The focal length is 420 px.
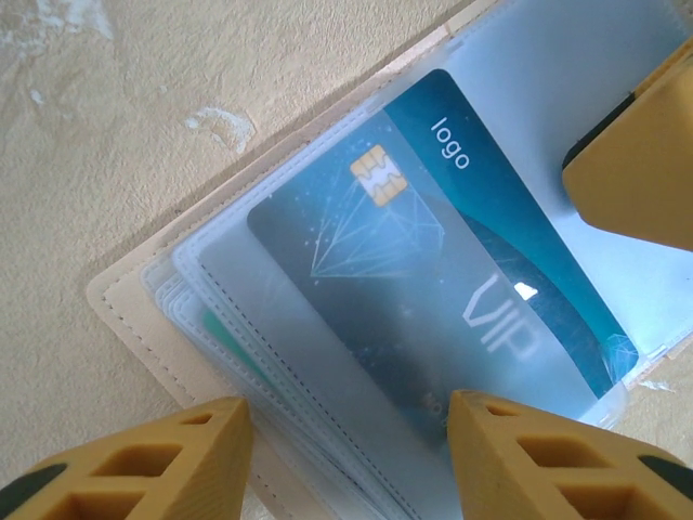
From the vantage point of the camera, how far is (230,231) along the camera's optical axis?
0.317 feet

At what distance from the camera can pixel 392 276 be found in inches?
3.92

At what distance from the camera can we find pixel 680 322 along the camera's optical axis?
11.3cm

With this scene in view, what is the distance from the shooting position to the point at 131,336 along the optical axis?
0.10 m

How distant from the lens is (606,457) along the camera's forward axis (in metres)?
0.06

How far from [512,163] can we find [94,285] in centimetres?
10.3

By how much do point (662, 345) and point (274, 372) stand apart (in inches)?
4.10

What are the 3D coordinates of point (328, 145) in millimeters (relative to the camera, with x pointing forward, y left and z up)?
(98, 3, 26)

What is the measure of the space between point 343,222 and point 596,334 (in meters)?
0.07

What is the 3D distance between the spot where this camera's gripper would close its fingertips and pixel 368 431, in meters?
0.01

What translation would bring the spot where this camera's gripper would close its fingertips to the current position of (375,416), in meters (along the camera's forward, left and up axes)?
(0.007, -0.007, -0.004)

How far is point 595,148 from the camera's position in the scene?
8.5 centimetres

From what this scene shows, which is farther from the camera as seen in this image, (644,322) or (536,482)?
(644,322)

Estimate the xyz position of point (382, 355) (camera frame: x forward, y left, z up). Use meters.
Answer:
(0.100, -0.010, -0.023)

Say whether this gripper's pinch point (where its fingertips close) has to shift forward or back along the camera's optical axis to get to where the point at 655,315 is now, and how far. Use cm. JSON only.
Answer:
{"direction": "forward", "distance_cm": 1.8}

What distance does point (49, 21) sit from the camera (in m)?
0.09

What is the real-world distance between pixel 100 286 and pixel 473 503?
91mm

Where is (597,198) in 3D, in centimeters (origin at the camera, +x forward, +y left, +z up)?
(9.1, -5.6, 1.3)

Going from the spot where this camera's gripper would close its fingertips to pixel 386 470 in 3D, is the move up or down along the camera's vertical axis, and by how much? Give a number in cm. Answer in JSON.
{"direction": "down", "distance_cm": 1.8}

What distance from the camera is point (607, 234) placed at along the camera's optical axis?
0.11 metres

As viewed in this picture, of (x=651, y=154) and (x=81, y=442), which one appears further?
(x=81, y=442)

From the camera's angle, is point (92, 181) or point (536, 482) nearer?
point (536, 482)

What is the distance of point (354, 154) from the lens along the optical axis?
0.321ft

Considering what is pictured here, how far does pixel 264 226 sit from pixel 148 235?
0.03 metres

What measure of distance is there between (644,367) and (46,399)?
15.1cm
